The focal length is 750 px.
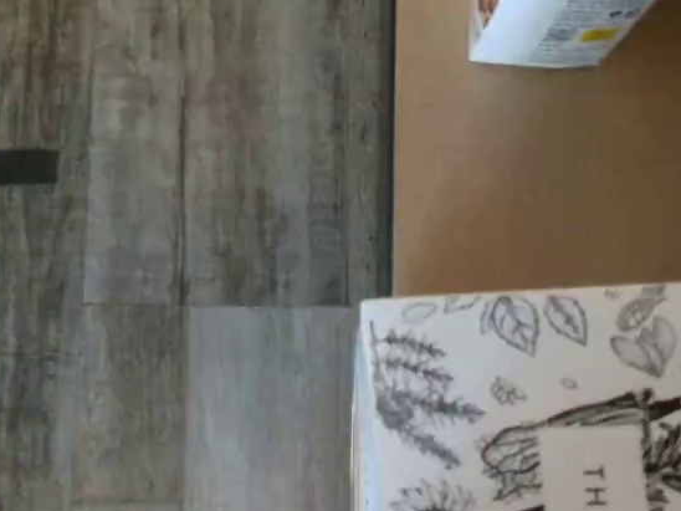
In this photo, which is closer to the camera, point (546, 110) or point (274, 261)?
point (546, 110)

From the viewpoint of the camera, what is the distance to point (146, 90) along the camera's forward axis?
0.404 meters

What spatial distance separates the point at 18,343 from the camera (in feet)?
1.249

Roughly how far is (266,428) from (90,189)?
154 millimetres

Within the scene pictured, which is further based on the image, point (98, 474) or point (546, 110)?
point (98, 474)

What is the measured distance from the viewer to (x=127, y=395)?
378 mm

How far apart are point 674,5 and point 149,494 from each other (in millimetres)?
336

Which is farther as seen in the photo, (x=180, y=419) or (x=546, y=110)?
(x=180, y=419)

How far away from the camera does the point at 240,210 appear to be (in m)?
0.395

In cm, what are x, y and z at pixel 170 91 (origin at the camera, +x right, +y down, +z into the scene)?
(-9.0, -8.7, 40.4)

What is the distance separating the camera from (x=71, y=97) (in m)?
0.402

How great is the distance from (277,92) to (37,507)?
0.242 meters

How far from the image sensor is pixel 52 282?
1.266 feet

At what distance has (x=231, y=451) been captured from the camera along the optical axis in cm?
37.5

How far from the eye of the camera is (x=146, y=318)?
0.384 m

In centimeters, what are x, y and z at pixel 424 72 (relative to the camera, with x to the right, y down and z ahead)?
(3.7, -8.0, 33.2)

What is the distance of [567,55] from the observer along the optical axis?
315mm

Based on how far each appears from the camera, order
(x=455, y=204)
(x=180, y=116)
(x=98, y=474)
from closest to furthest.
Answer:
(x=455, y=204) → (x=98, y=474) → (x=180, y=116)

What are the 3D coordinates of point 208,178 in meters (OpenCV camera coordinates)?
(-0.070, -0.041, 0.397)

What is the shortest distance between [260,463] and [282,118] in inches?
7.07

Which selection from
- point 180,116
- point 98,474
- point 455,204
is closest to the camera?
point 455,204

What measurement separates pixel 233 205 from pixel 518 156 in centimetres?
15.2

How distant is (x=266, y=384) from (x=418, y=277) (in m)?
0.110
